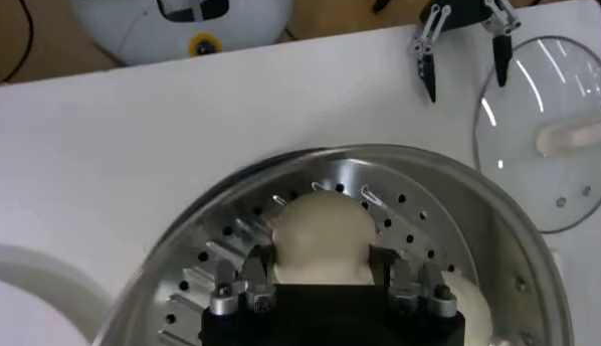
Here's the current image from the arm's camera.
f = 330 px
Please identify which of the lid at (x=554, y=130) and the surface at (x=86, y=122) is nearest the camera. The surface at (x=86, y=122)
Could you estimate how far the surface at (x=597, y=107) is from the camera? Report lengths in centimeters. Approx. 50.7 cm
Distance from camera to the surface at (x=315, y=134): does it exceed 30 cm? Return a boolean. True
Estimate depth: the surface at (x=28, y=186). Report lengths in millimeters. Approx. 321 mm
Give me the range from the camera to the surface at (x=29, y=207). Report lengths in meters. Approx. 0.322 m
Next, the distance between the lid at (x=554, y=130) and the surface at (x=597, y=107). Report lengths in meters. Approx. 0.103 m
